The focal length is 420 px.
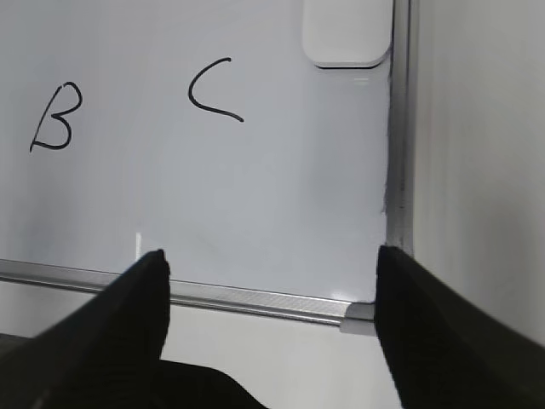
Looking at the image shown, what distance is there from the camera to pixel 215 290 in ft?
1.066

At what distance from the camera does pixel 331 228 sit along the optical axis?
307 millimetres

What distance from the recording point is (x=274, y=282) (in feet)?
1.035

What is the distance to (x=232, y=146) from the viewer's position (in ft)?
1.094

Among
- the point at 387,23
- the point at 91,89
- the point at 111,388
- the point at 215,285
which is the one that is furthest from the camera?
the point at 91,89

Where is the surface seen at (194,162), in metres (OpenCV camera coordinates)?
(-0.065, -0.022, 0.341)

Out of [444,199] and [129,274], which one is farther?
[444,199]

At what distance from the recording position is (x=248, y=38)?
33.9 cm

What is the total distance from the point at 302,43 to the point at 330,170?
3.74 inches

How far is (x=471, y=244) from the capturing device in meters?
0.283

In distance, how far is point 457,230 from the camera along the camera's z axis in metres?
0.286

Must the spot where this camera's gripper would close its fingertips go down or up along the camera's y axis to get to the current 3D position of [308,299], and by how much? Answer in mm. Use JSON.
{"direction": "down", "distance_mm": 55}

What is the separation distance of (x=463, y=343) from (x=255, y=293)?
0.254m

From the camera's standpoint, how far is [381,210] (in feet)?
0.978

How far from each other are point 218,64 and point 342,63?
4.13 inches

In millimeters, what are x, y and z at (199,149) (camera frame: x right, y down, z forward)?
(-61, -32, 341)

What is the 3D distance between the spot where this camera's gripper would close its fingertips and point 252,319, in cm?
21.4

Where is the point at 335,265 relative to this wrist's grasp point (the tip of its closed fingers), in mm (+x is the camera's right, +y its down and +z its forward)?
(46, 30, 183)

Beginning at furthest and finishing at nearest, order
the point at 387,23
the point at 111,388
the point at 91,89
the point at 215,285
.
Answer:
the point at 91,89 → the point at 215,285 → the point at 387,23 → the point at 111,388

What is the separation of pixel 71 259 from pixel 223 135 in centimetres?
17.4

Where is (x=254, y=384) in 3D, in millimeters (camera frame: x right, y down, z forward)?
(-15, 148, 317)

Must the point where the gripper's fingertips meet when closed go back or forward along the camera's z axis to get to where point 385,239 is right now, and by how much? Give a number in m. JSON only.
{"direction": "forward", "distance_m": 0.173}

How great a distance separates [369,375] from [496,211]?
0.466ft

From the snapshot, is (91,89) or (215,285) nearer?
(215,285)

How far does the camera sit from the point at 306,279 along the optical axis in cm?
30.9

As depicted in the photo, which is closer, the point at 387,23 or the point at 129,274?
the point at 129,274

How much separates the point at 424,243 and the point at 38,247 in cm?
32.8
